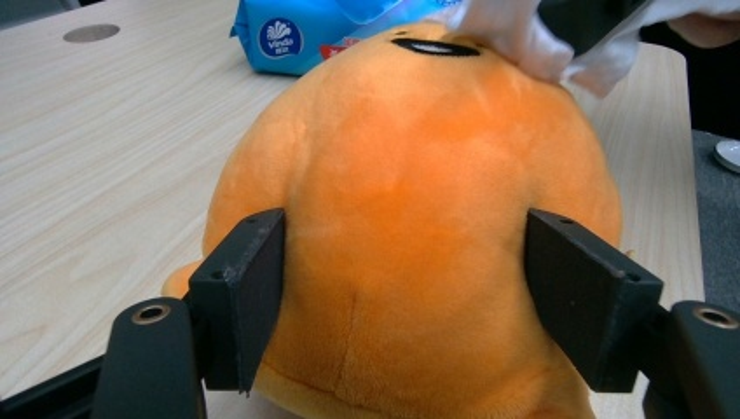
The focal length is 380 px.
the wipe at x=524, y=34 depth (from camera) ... 104 millimeters
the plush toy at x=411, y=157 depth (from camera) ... 83 millimeters
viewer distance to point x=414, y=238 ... 81 millimeters
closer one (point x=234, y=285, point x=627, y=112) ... Point x=234, y=285
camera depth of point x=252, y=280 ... 72 millimeters
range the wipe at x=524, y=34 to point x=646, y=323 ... 79 millimeters
